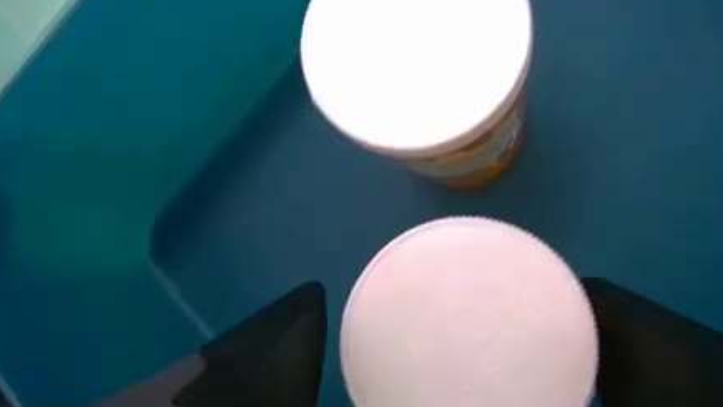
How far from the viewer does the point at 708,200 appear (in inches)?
5.79

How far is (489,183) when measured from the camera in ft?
0.533

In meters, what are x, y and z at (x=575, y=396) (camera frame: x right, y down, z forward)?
(0.037, 0.034, 0.090)

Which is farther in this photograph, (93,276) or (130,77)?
(93,276)

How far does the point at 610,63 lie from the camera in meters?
0.158

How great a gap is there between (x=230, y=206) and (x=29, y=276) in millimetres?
61

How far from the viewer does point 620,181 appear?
0.505ft

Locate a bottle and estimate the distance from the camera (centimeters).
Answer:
(469, 341), 9.5 centimeters

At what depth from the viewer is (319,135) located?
0.594 ft

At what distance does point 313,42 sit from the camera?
0.113 metres

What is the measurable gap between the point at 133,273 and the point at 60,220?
0.032 metres

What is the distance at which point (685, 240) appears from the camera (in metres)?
0.147

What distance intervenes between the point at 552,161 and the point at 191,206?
121mm

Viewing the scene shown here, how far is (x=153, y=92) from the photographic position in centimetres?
15.8

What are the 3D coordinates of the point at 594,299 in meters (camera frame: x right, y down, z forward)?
(0.042, 0.017, 0.093)

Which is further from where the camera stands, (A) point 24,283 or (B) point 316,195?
(B) point 316,195

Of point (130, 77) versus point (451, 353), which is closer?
point (451, 353)

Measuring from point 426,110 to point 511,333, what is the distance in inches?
1.78
